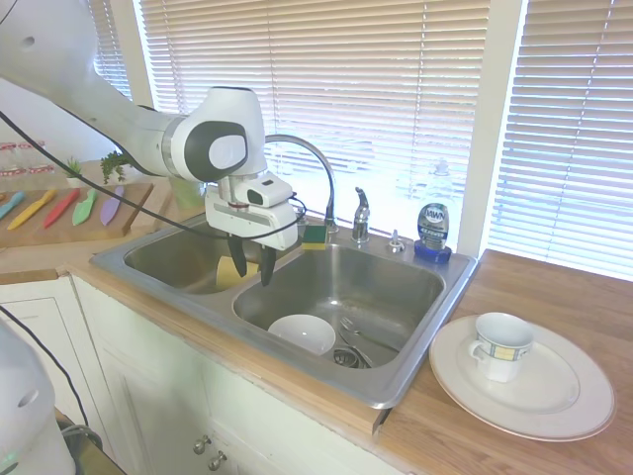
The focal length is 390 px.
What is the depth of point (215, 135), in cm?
52.1
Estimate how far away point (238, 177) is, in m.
0.618
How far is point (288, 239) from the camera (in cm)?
64.0
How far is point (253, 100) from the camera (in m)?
0.590
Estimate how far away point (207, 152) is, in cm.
51.7
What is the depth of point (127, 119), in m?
0.538
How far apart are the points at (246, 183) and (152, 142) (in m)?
0.149
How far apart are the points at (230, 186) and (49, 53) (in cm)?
31.0
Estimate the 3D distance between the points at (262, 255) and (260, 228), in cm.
6.1
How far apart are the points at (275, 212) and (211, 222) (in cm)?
18.2
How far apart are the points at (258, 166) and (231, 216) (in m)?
0.117
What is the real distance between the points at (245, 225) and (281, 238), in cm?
8.5
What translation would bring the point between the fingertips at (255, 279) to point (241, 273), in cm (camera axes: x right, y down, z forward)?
-3.0, -1.0, 1.4
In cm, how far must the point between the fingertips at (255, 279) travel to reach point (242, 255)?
5.3
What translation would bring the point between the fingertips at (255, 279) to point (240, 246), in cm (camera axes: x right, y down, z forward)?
-2.8, -6.4, -0.7
